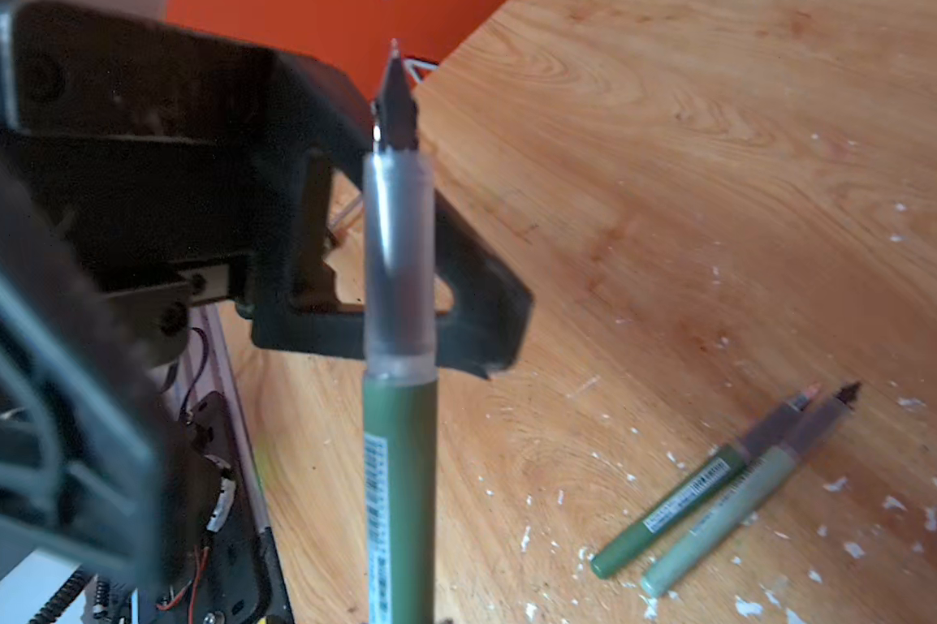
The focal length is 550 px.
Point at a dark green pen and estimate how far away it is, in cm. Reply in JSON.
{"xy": [726, 462], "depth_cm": 24.1}
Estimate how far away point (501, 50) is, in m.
0.532
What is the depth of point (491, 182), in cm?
43.9
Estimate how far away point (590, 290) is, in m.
0.336
